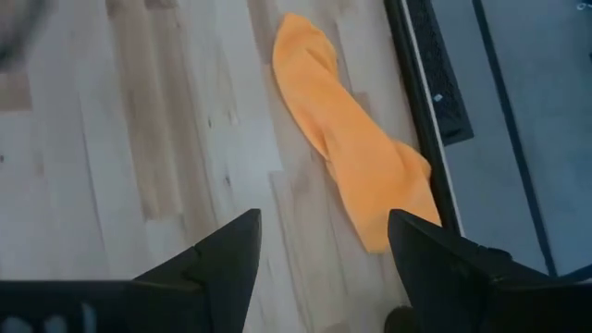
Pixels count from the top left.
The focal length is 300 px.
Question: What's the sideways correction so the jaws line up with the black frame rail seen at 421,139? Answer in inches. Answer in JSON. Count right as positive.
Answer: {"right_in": 7.2}

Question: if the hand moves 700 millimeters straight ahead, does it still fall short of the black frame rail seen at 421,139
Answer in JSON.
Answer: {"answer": false}

